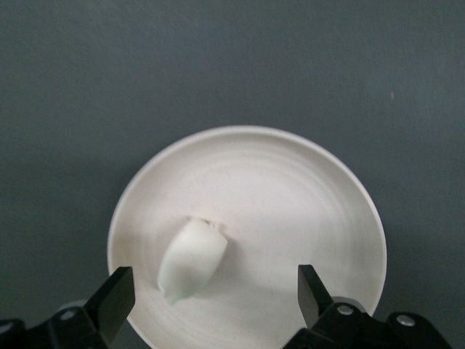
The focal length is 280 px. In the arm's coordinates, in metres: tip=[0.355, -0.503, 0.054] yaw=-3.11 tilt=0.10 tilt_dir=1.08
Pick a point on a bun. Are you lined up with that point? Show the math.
Bun: at (192, 259)
Spot straight below the gripper: (224, 246)
Offset right in the image: about -0.025 m
Offset up in the image: about -0.012 m
Image right, in the arm's axes = (cos(yaw), sin(yaw)) = (cos(-3.11), sin(-3.11)) = (-1.000, -0.032)
Image up, in the arm's axes = (-sin(yaw), cos(yaw)) = (0.032, -1.000)
Move = offset right * image right + offset up * image up = -0.025 * (-1.000, -0.032) + (-0.012) * (0.032, -1.000) = (0.025, 0.013) m
Target = tip + move = (0.355, -0.503) + (0.025, 0.013) = (0.380, -0.490) m
Distance to move = sqrt(0.025^2 + 0.013^2) = 0.028 m
Lined up (within 0.02 m)? 0.028 >= 0.02, so no
